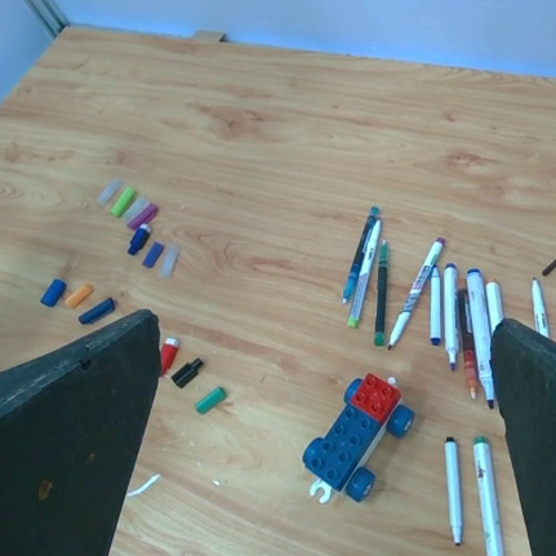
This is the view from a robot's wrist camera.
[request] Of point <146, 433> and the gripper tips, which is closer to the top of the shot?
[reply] The gripper tips are nearer the top of the shot than point <146, 433>.
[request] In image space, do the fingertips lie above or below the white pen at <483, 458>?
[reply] In the camera image, the fingertips are above the white pen at <483, 458>.
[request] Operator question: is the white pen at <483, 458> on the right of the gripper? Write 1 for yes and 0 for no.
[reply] 1
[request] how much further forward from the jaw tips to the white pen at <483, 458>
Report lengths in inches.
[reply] Depth-wise, along the approach, the white pen at <483, 458> lies in front of the fingers by 3.4 in.
